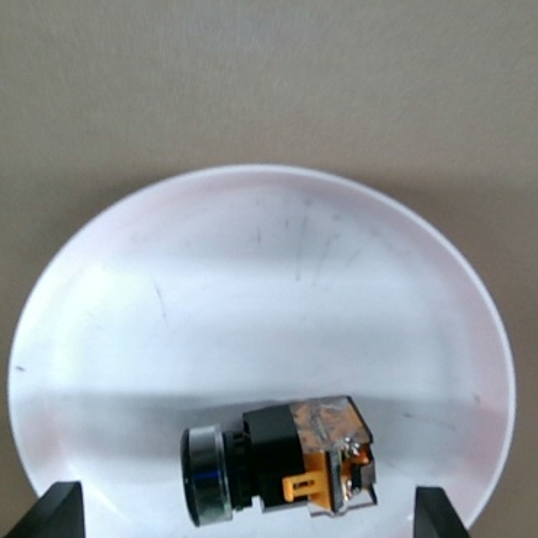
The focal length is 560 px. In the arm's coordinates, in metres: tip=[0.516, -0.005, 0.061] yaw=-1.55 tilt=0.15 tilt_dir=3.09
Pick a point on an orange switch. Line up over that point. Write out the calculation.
Orange switch: pixel (281, 468)
Going straight down, the gripper lands at: (260, 440)
Error right in the image ≈ 0.008 m
Error up in the image ≈ -0.008 m
Image right, in the arm's axes = (cos(yaw), sin(yaw)) = (cos(-1.55), sin(-1.55)) = (0.021, -1.000)
Image up, in the arm's axes = (-sin(yaw), cos(yaw)) = (1.000, 0.021)
Move = error right × image right + error up × image up = 0.008 × (0.021, -1.000) + (-0.008) × (1.000, 0.021) = (-0.008, -0.008) m
Target = tip + move = (0.516, -0.005) + (-0.008, -0.008) = (0.508, -0.013) m
Distance to move = √((-0.008)² + (-0.008)²) = 0.011 m
Already lined up (within 0.02 m)? 0.011 < 0.02, so yes
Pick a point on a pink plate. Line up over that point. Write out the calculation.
Pink plate: pixel (261, 292)
Going straight down, the gripper lands at: (260, 440)
Error right in the image ≈ 0.000 m
Error up in the image ≈ 0.046 m
Image right, in the arm's axes = (cos(yaw), sin(yaw)) = (cos(-1.55), sin(-1.55)) = (0.021, -1.000)
Image up, in the arm's axes = (-sin(yaw), cos(yaw)) = (1.000, 0.021)
Move = error right × image right + error up × image up = 0.000 × (0.021, -1.000) + 0.046 × (1.000, 0.021) = (0.046, 0.001) m
Target = tip + move = (0.516, -0.005) + (0.046, 0.001) = (0.562, -0.004) m
Distance to move = √(0.046² + 0.001²) = 0.046 m
Already lined up (within 0.02 m)? 0.046 ≥ 0.02, so no
